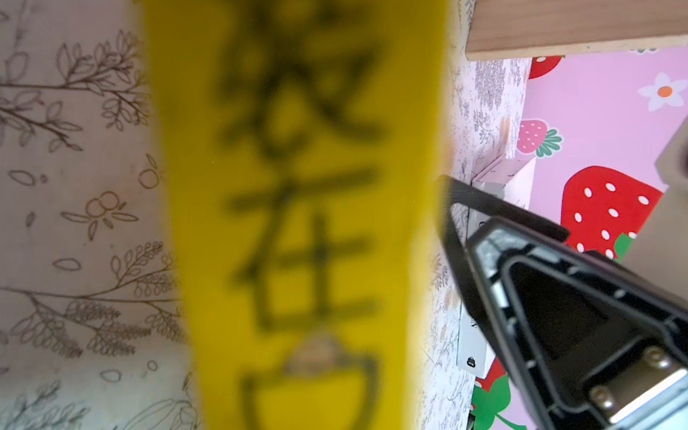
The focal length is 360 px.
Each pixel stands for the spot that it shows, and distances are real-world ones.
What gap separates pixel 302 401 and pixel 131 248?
72 mm

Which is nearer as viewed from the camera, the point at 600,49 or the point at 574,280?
the point at 574,280

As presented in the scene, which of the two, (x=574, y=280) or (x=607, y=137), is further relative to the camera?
(x=607, y=137)

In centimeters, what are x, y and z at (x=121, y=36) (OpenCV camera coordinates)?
(-6.2, -4.6, 9.4)

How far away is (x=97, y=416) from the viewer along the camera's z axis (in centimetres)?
10.6

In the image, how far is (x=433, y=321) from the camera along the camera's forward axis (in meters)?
0.38

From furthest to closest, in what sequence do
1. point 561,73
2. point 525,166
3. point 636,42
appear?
point 561,73 > point 525,166 > point 636,42

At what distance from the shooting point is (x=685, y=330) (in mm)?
123

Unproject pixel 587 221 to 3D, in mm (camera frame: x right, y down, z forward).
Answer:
(427, 11, 650)

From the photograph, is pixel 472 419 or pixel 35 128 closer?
pixel 35 128

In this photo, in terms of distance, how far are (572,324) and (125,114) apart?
6.79 inches

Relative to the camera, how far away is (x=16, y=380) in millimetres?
87

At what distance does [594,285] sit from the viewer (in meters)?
0.12

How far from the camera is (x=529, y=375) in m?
0.13

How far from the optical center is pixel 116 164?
9.9cm

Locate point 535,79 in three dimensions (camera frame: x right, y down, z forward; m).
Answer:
(0.383, -0.255, 0.729)

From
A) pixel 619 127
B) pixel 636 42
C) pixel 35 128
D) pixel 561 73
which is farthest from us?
pixel 561 73

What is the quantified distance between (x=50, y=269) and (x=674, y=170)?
0.23 metres

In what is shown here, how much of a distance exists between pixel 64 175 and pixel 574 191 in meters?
0.76

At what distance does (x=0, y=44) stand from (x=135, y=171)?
0.131 ft

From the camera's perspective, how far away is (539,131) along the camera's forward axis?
710mm

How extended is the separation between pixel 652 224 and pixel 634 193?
1.847 feet

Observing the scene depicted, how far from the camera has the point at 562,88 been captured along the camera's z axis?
2.303 ft
